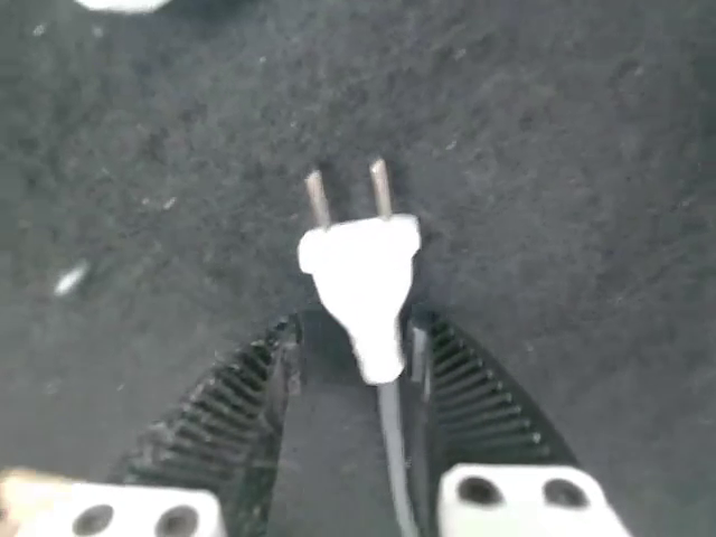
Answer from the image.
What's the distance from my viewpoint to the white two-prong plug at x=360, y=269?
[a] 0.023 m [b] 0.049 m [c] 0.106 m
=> [c]
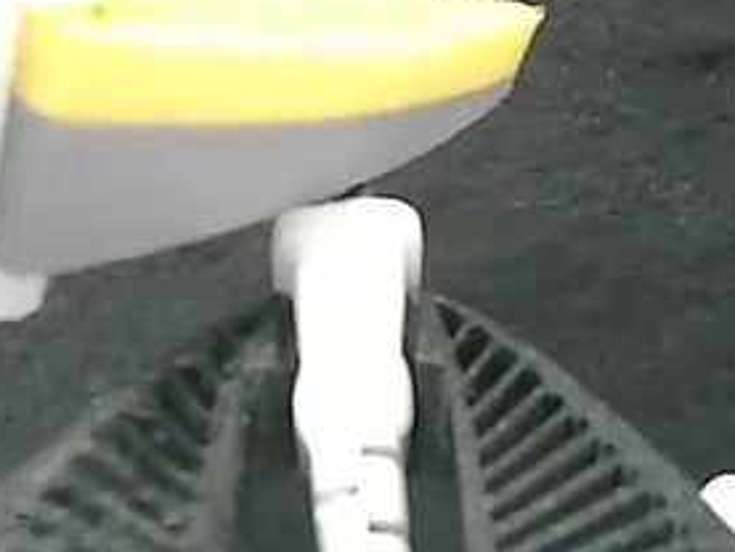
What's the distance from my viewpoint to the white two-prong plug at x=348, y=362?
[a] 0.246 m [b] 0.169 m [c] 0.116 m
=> [c]
